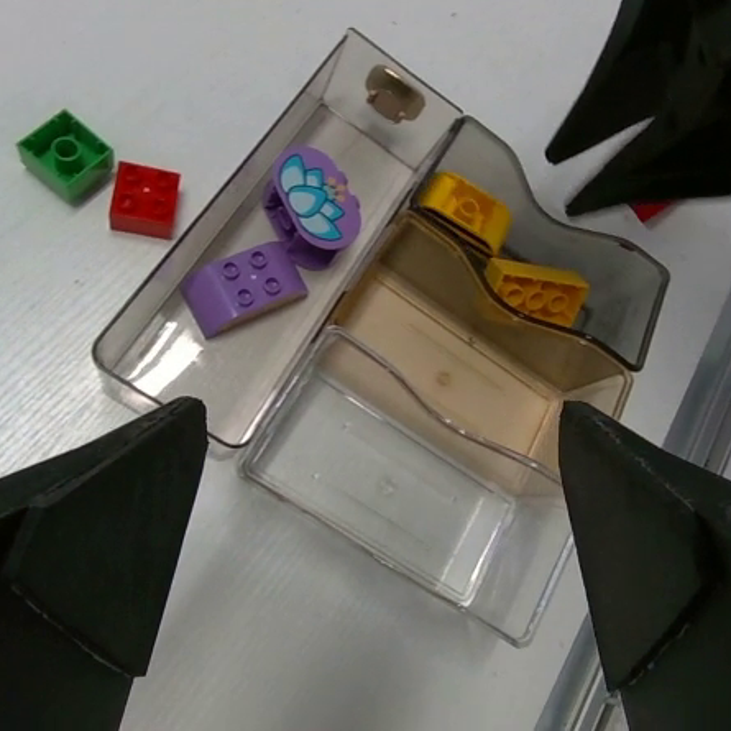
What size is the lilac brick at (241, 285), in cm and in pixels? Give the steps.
Actual size ≈ 5.9 cm
Edges: (190, 308), (293, 264)
Size in pixels = √((293 − 190)² + (308 − 264)²) = 112 px
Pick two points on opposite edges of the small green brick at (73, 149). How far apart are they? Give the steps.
Actual size ≈ 3.5 cm
Edges: (42, 181), (91, 133)
Size in pixels = √((91 − 42)² + (181 − 133)²) = 69 px
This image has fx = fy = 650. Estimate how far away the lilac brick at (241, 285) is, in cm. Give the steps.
Depth = focal length × actual size ÷ size in pixels = 650 × 5.9 ÷ 112 = 34.2 cm
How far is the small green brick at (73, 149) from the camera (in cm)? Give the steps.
Depth = focal length × actual size ÷ size in pixels = 650 × 3.5 ÷ 69 = 33.0 cm
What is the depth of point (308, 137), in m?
0.40
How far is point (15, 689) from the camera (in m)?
0.08
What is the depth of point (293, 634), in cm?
32.1
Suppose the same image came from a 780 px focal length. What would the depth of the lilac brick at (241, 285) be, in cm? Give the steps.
Depth = focal length × actual size ÷ size in pixels = 780 × 5.9 ÷ 112 = 41.1 cm
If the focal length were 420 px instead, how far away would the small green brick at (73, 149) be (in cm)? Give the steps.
Depth = focal length × actual size ÷ size in pixels = 420 × 3.5 ÷ 69 = 21.3 cm
